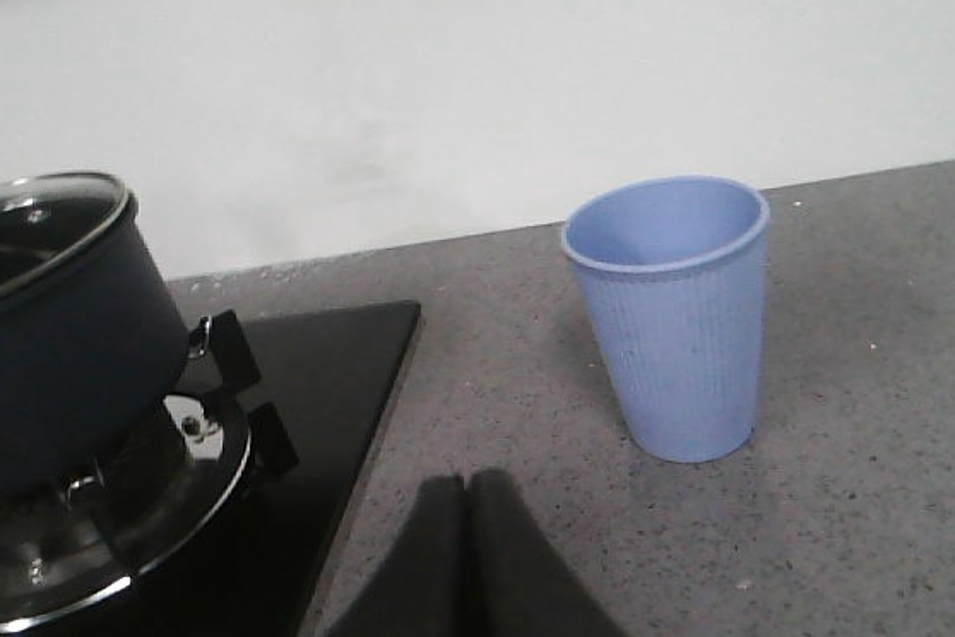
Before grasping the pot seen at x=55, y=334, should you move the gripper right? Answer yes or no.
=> No.
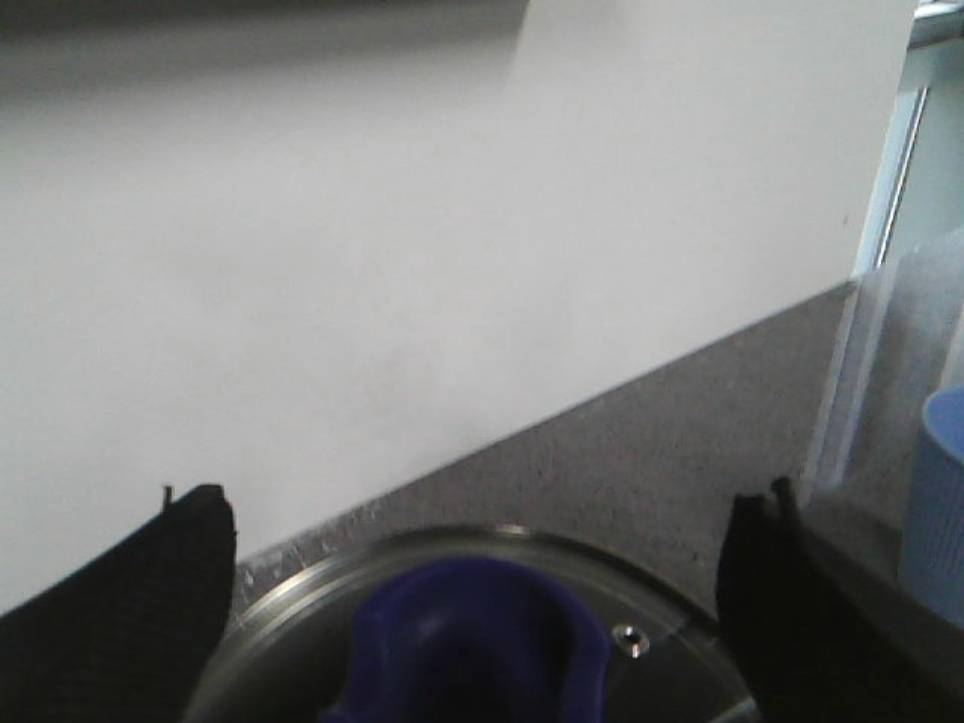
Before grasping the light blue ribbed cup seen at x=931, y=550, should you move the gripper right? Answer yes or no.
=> Yes.
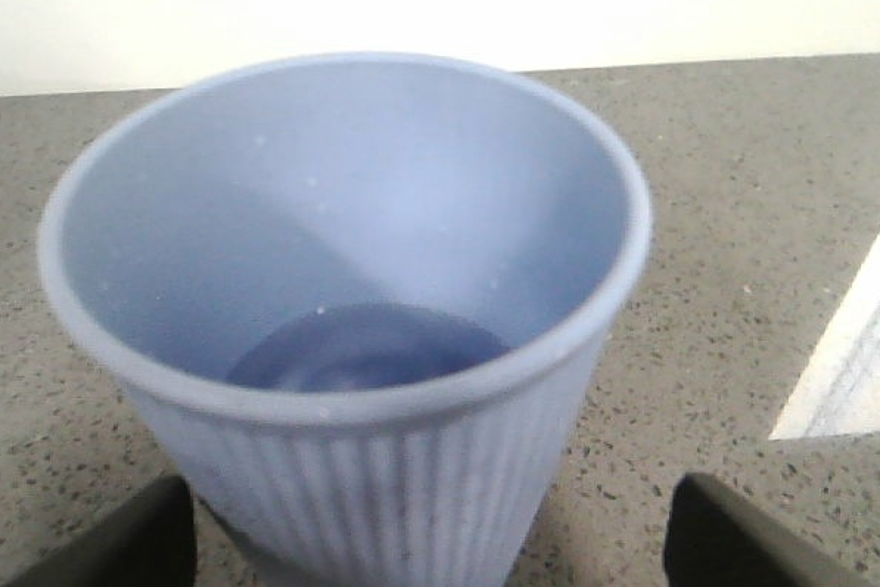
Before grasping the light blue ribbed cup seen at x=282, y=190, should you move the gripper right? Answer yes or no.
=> No.
